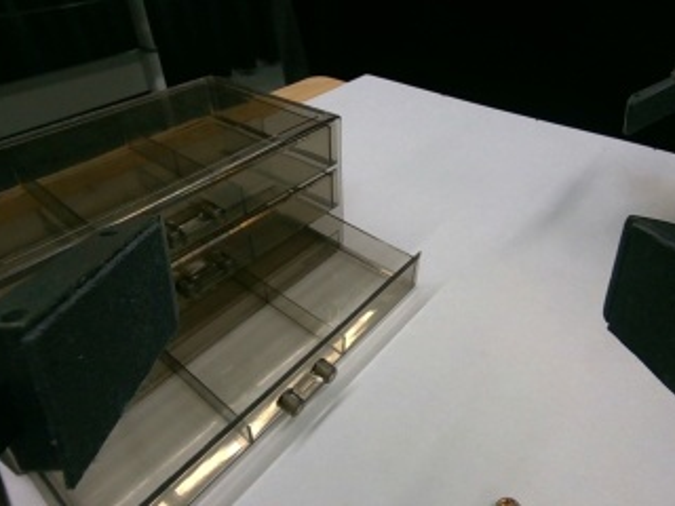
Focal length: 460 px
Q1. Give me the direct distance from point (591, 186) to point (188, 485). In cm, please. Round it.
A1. 40

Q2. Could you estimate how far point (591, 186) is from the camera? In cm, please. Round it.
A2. 41

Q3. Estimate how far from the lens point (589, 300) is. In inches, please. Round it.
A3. 12

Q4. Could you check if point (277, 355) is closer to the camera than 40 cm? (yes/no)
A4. yes

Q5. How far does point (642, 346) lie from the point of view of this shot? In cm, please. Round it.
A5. 8

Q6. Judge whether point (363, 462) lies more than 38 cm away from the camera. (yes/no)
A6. no

